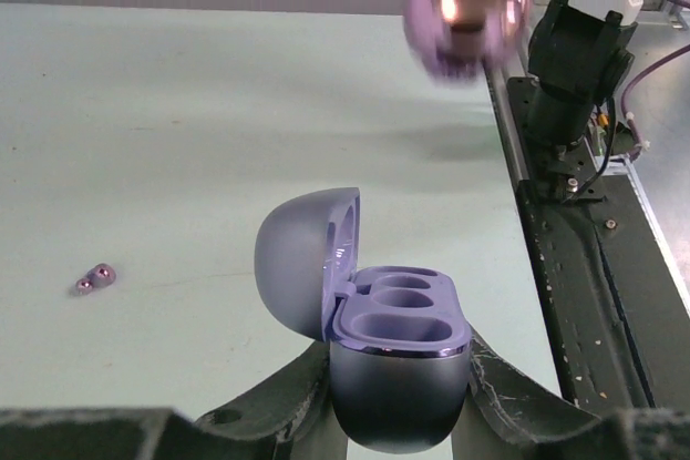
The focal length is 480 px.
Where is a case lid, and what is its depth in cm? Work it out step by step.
Position in the image: (309, 232)
Endpoints: (299, 332), (310, 194)
Size in pixels = √((310 - 299)² + (332 - 194)²) = 138 px
Real size ≈ 2.7 cm
Depth = focal length · real size / size in pixels = 480 · 2.7 / 138 = 9.4 cm
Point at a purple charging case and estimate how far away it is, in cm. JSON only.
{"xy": [380, 310], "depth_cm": 9.5}
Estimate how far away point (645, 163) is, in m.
0.521
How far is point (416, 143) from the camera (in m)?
0.520
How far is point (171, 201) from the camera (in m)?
0.451
